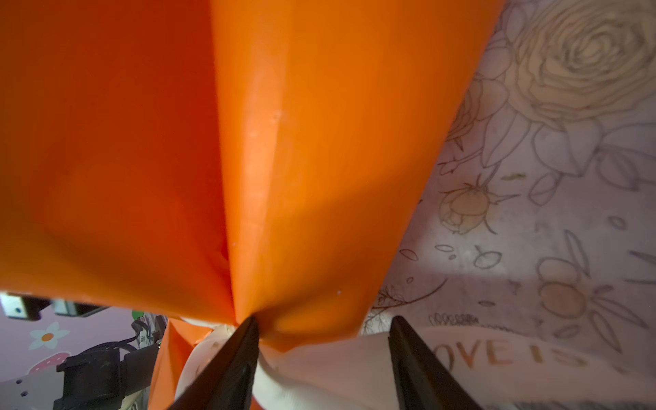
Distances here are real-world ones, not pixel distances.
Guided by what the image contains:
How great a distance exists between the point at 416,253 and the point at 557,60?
0.261ft

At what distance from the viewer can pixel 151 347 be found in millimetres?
436

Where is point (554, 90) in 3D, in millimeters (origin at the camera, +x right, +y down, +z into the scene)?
(75, -33, 74)

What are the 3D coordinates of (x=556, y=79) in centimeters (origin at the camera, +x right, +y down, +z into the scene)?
(7.5, -3.6, 7.4)

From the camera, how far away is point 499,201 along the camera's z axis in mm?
85

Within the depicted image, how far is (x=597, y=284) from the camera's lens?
0.224 ft

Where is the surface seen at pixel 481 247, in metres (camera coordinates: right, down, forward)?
(0.061, 0.017, 0.088)

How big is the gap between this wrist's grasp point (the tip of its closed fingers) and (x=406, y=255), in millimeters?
50

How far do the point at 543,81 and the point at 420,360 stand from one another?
0.093m

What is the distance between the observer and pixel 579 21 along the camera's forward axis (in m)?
0.070

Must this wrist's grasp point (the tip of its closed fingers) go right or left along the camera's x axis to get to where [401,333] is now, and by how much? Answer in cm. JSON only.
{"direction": "right", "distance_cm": 2.9}

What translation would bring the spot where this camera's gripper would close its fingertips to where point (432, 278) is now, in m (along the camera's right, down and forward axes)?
(0.049, -0.018, 0.007)

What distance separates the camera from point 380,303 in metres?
0.120

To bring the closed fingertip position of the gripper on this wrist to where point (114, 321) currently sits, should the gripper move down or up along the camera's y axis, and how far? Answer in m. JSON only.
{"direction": "down", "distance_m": 0.269}

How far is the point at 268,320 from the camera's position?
92 millimetres

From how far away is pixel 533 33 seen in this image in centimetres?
7.8

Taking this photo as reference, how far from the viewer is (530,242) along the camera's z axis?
7.9cm

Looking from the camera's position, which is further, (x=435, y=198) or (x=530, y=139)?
(x=435, y=198)

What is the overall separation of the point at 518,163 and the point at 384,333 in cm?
8.3

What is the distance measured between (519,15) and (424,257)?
0.298 feet

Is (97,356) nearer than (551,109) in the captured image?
No

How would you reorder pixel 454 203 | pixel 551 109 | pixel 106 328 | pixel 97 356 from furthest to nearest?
pixel 106 328 > pixel 97 356 > pixel 454 203 > pixel 551 109

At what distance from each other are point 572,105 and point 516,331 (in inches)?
2.86

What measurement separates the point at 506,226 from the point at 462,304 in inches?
1.33

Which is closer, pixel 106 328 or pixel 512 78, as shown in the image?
pixel 512 78

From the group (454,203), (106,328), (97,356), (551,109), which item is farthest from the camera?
(106,328)

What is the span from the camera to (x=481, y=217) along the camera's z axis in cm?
8.8
